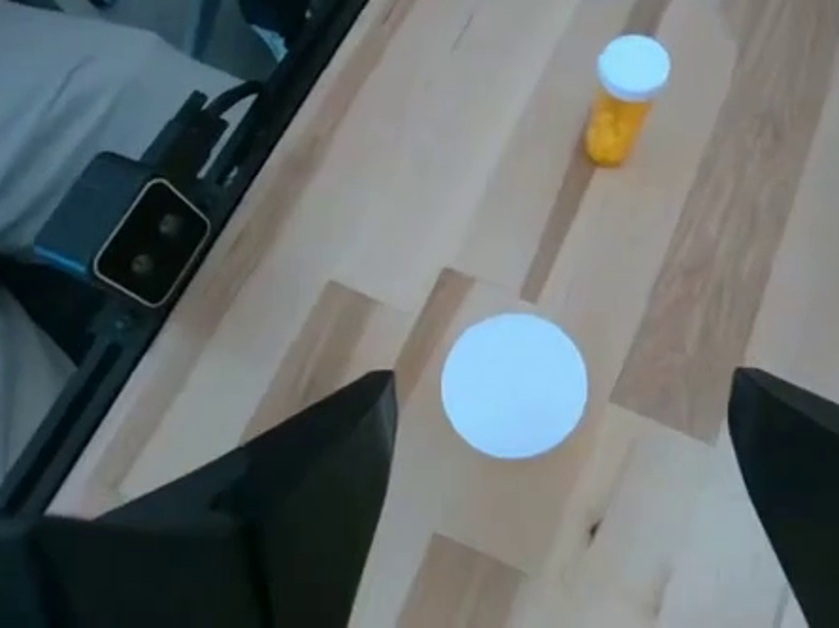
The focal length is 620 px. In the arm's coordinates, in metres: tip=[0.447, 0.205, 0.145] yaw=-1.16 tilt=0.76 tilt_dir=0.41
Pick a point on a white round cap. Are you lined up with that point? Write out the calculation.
White round cap: at (515, 383)
Going straight down, the gripper lands at: (546, 457)
Gap right in the picture ≈ -0.009 m
Gap up in the picture ≈ 0.021 m
Picture right, in the arm's axes = (cos(yaw), sin(yaw)) = (cos(-1.16), sin(-1.16)) = (0.399, -0.917)
Picture up, in the arm's axes = (-sin(yaw), cos(yaw)) = (0.917, 0.399)
Move = gap right × picture right + gap up × picture up = -0.009 × (0.399, -0.917) + 0.021 × (0.917, 0.399) = (0.016, 0.017) m
Goal = tip + move = (0.447, 0.205) + (0.016, 0.017) = (0.463, 0.222) m
Distance to move = √(0.016² + 0.017²) = 0.023 m
Lined up (within 0.02 m)? 0.023 ≥ 0.02, so no
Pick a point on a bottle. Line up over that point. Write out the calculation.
Bottle: at (634, 61)
Going straight down, the gripper lands at: (546, 457)
Gap right in the picture ≈ 0.036 m
Gap up in the picture ≈ 0.145 m
Picture right, in the arm's axes = (cos(yaw), sin(yaw)) = (cos(-1.16), sin(-1.16)) = (0.399, -0.917)
Picture up, in the arm's axes = (-sin(yaw), cos(yaw)) = (0.917, 0.399)
Move = gap right × picture right + gap up × picture up = 0.036 × (0.399, -0.917) + 0.145 × (0.917, 0.399) = (0.147, 0.025) m
Goal = tip + move = (0.447, 0.205) + (0.147, 0.025) = (0.594, 0.230) m
Distance to move = √(0.147² + 0.025²) = 0.149 m
Lined up to begin with (within 0.02 m)? 0.149 ≥ 0.02, so no
